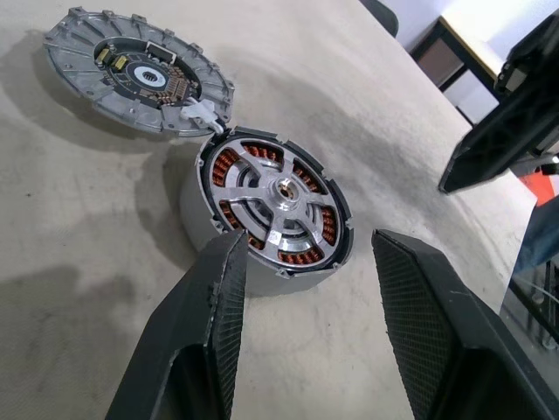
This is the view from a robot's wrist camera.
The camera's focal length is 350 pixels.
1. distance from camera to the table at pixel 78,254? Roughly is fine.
12 centimetres
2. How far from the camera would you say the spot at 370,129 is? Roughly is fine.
35 centimetres
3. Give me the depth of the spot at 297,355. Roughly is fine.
15 centimetres
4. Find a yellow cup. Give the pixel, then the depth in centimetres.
Not found
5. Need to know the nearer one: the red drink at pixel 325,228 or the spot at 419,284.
Not visible
